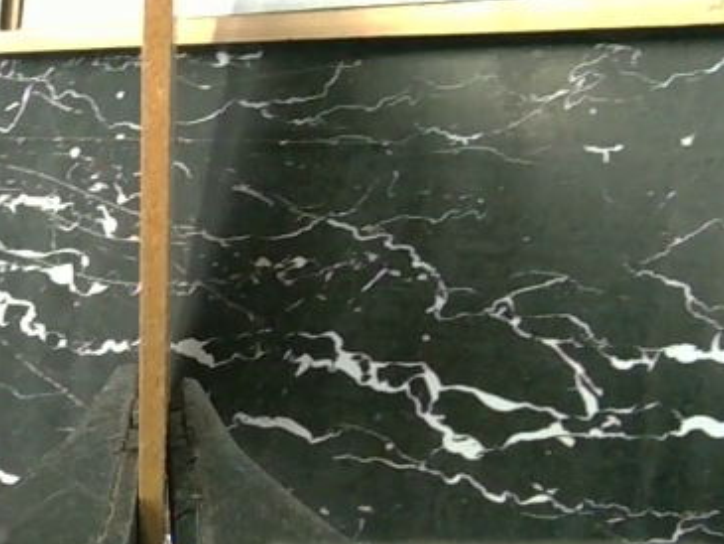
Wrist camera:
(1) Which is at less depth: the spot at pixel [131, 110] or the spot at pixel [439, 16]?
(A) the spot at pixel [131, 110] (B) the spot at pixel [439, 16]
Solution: B
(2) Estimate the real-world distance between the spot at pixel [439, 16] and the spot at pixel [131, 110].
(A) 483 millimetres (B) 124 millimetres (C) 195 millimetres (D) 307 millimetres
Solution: C
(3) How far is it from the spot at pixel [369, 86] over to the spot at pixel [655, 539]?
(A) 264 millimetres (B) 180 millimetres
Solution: A
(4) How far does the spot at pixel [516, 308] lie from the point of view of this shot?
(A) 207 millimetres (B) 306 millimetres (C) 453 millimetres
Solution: C
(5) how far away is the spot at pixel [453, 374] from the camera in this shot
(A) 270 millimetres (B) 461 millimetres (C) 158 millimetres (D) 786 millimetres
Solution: B
